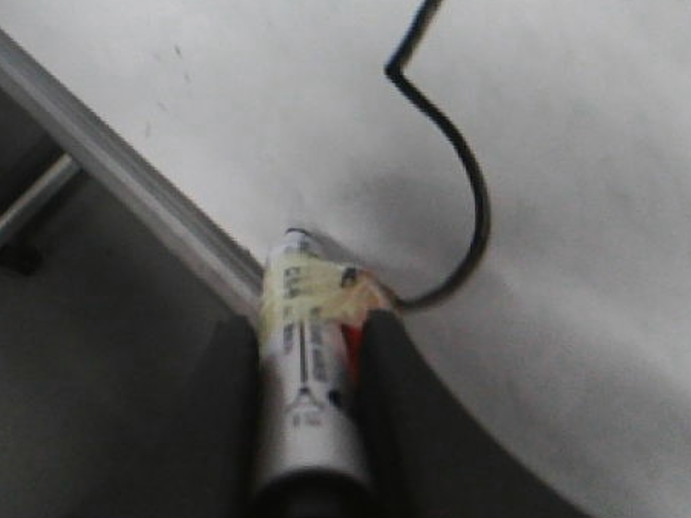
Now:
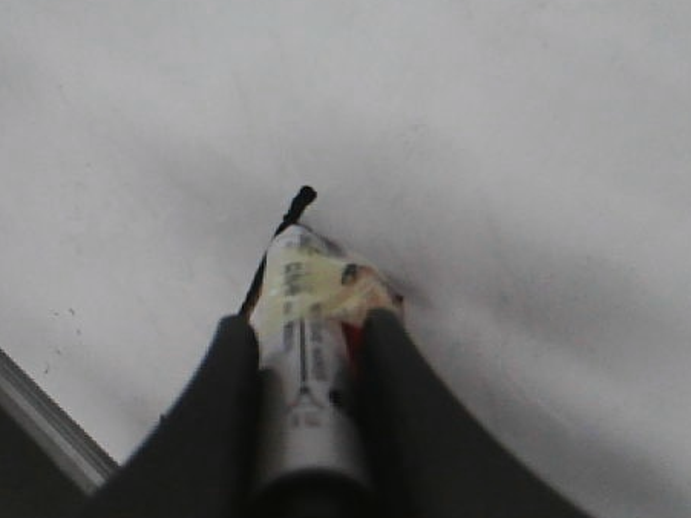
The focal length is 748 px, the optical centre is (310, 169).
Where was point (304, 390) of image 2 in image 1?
moved
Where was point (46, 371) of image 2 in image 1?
[146, 133]
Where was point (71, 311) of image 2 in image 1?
[177, 52]
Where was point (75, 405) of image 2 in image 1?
[183, 171]
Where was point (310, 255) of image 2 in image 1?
moved
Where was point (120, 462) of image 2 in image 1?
[239, 236]
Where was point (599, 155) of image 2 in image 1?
out of view
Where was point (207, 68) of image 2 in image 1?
out of view
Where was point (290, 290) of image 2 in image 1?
moved
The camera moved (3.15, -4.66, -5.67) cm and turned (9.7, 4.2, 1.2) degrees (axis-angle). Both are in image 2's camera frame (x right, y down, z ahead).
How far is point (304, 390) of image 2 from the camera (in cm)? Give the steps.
Match in image 1: it moved, so can't triangulate
Estimated depth ≈ 9.9 cm
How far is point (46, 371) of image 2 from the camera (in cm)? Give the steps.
Match in image 1: (146, 133)
Lens distortion: small
Corrected for the turn = (146, 133) rotated by (-9.7, -4.2, -1.2) degrees = (87, 265)
Disparity in y = 265 - 371 = -106 px
Pixels from centre = 265 - 169 = 96 px
Depth = (focal length × move down - pixels from centre × move ahead) / disparity = (748 × (-4.66) - 96 × (-5.67)) / (-106) = (-3485.68 - (-544.32)) / (-106) = -2941.36 / (-106) = 27.7 cm
